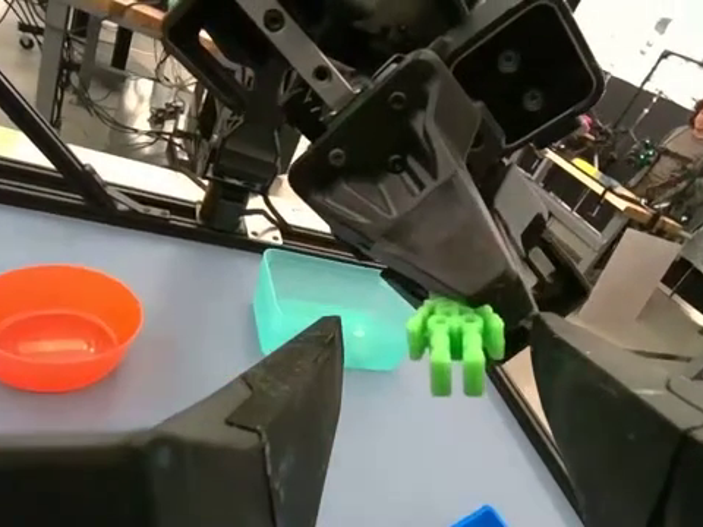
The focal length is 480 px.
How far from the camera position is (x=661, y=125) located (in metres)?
2.992

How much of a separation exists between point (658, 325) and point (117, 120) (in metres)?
3.174

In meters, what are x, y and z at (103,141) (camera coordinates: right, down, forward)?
(-1.085, -0.539, 2.159)

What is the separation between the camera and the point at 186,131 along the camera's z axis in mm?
2426

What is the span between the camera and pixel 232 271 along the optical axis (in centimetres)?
64.4

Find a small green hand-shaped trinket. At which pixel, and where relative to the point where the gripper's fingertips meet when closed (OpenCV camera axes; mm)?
(454,333), offset (5, -2, 1)

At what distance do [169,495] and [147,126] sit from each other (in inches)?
103.31

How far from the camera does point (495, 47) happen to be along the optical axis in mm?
165

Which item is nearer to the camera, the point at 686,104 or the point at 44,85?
the point at 44,85

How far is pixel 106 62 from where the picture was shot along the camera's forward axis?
2.456 meters

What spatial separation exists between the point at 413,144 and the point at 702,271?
303.0 centimetres

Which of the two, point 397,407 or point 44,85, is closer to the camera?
point 397,407

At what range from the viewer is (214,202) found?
0.656 meters

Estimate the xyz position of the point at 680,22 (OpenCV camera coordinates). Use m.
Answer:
(2.286, -1.676, 3.093)

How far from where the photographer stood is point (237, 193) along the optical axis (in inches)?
25.72

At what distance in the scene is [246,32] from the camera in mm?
154

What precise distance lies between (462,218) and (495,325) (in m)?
0.034
